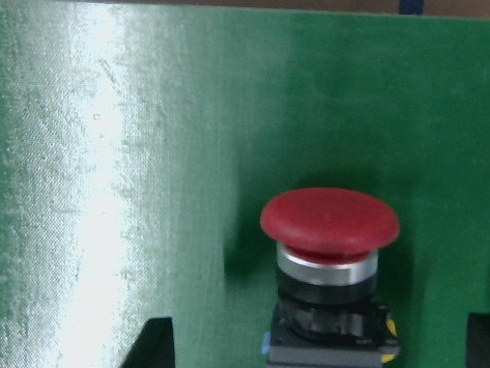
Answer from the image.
the red cap at (324, 225) size along longest axis (cm): 4
